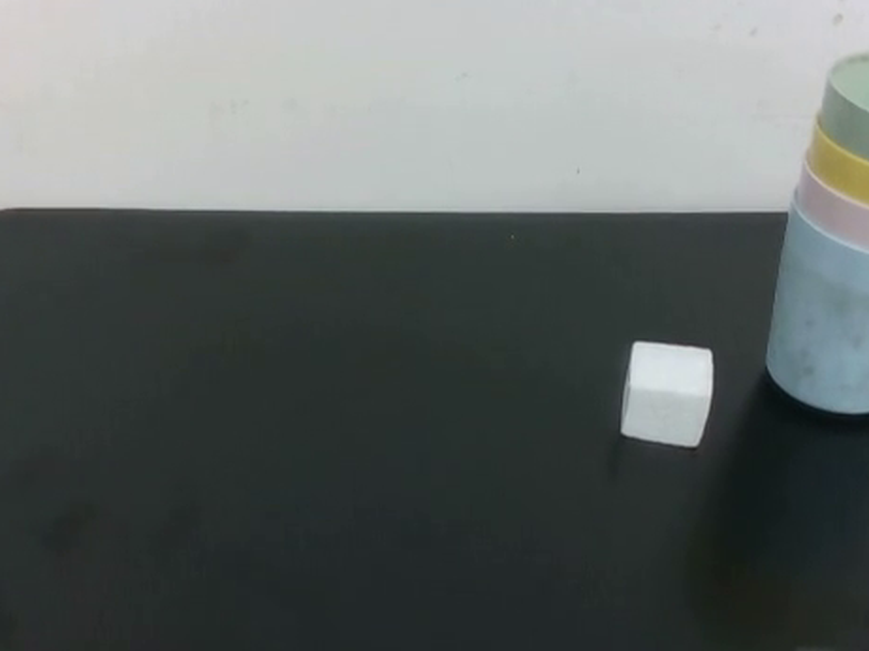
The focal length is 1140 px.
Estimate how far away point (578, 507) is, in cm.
45.6
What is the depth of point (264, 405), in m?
0.497
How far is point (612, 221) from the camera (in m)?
0.652
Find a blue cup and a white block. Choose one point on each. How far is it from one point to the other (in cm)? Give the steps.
Blue cup: pixel (858, 315), depth ~ 47.3 cm
White block: pixel (670, 377), depth ~ 48.4 cm
Offset across the image ~ 7.8 cm
Depth offset = 48.4 - 47.3 = 1.1 cm
Total distance = sqrt(offset across the image**2 + depth offset**2) = sqrt(7.8**2 + 1.1**2) = 7.9 cm
